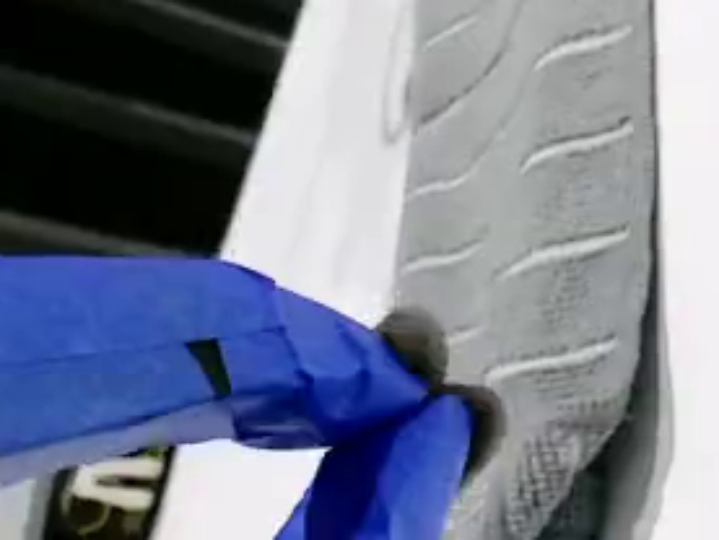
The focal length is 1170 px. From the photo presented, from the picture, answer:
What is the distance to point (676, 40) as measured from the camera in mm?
231

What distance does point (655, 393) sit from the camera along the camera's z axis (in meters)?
0.207

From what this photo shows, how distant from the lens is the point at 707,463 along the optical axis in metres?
0.187

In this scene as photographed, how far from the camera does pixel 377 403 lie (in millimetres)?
120

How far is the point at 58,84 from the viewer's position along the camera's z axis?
1392 mm

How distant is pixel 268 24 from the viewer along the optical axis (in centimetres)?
148.5

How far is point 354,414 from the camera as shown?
0.117 m

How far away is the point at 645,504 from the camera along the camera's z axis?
0.668ft

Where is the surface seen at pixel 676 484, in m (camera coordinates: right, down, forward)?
(0.054, 0.037, 0.195)

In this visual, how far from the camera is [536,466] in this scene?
212 millimetres
